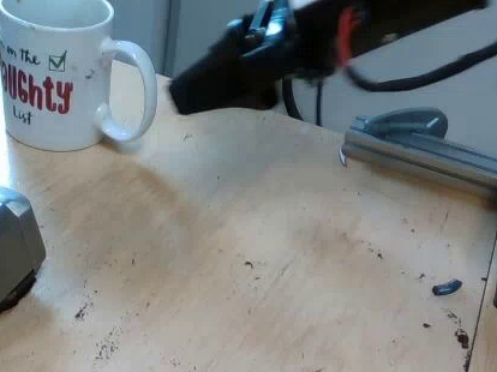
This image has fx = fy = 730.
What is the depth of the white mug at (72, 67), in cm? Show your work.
Actual size ~ 11.2 cm
Endpoints: (0, 71), (151, 63)
Size in pixels = sqrt((151 - 0)**2 + (71 - 63)**2) = 151 px
Distance from the camera = focal length * actual size / size in pixels = 730 * 11.2 / 151 = 54.1 cm
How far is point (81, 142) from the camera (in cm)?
55.4
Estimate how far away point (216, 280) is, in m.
0.461
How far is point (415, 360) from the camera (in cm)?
43.0
